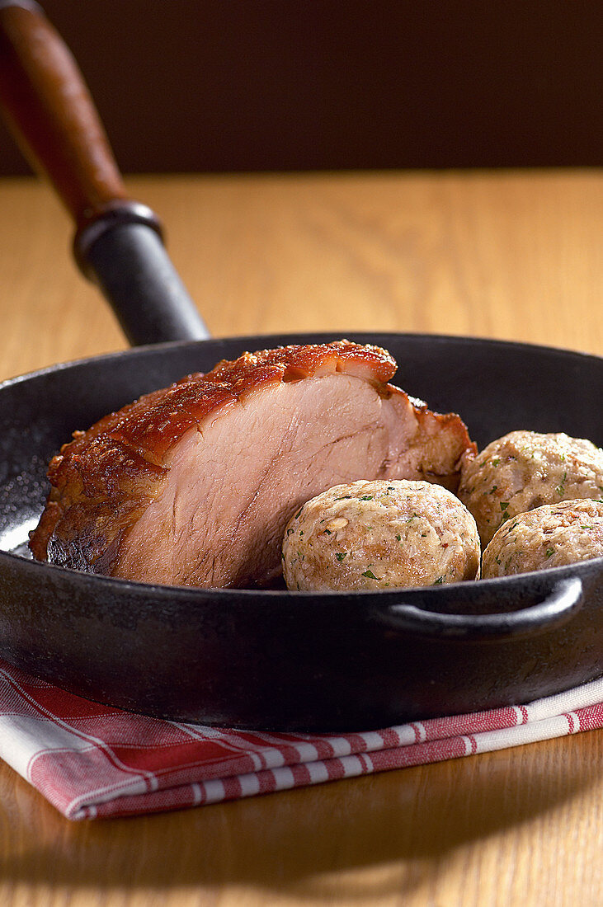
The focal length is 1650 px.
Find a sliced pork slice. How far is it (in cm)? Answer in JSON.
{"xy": [237, 464], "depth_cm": 65.5}
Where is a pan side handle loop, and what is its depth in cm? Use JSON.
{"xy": [492, 622], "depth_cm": 51.3}
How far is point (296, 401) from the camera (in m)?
0.668
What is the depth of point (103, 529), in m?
0.629
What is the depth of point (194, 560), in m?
0.653
